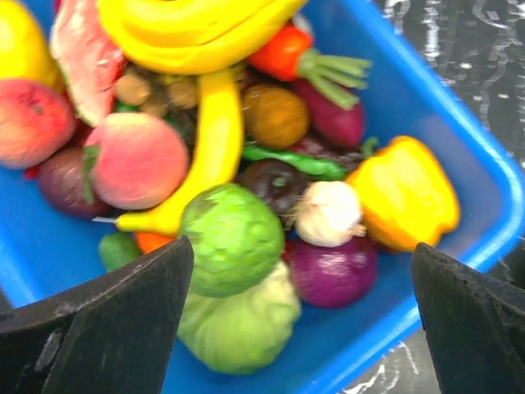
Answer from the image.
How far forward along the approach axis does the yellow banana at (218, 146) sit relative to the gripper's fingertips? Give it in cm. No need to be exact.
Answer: approx. 13 centimetres
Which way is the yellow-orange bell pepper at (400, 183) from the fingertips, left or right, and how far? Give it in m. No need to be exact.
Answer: 0.07 metres right
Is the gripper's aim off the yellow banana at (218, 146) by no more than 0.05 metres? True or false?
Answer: false
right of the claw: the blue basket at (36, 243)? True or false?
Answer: false
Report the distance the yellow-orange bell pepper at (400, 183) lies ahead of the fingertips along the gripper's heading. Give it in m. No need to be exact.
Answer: approx. 0.10 metres
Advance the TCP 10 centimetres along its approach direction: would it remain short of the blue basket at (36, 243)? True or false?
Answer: false
